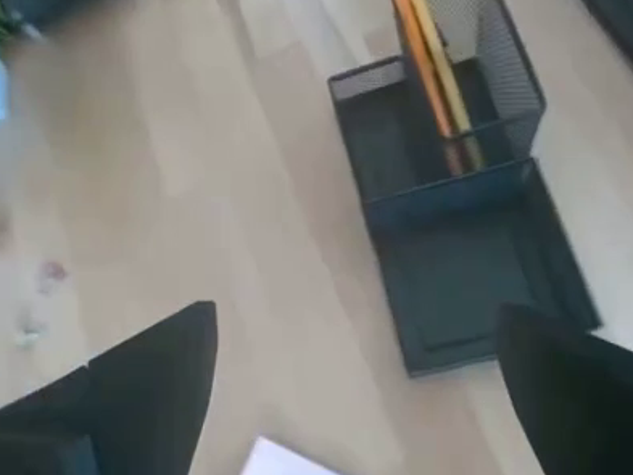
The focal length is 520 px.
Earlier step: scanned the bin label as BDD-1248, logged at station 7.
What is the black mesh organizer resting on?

It's resting on a light wood-look surface.

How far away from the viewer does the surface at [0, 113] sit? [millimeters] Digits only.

481

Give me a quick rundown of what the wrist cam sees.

The camera looks down at a light wood surface with a black mesh desk organizer towards the upper right, holding a couple of long thin sticks that look like pencils. Two dark gripper fingers come in from the lower left and lower right, with the corner of something white at the bottom edge. There are a few blurry small items along the left side.

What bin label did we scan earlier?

The scanned bin label was BDD-1248.

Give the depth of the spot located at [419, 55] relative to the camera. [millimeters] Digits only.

296

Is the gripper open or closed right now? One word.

Open

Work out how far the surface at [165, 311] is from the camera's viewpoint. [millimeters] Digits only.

381

